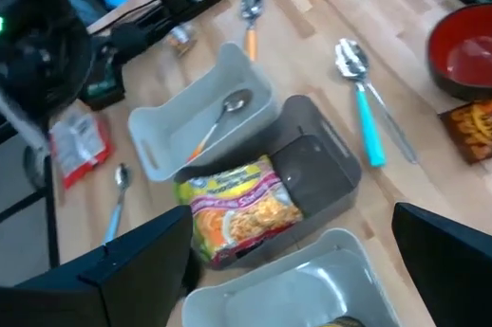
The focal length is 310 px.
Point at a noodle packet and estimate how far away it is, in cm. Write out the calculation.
Position in the image: (239, 204)
Endpoints: (227, 170), (254, 248)
Apparent span = √((254 − 227)² + (248 − 170)²) = 83 px
True span ≈ 9.7 cm
Depth = focal length × true span / apparent span = 310 × 9.7 / 83 = 36.2 cm
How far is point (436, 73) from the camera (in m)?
0.339
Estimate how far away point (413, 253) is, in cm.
9.4
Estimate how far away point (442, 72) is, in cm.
33.1
